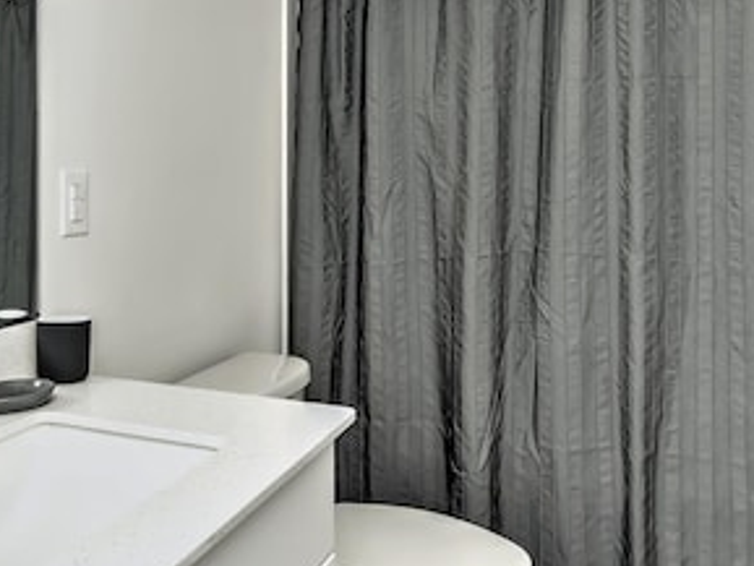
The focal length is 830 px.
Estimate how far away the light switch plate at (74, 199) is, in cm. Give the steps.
Endpoints: (74, 169), (74, 238)
Actual size ≈ 12.7 cm
Apparent size = 238 - 169 = 69 px
Depth = focal length · actual size / apparent size = 830 · 12.7 / 69 = 152.8 cm
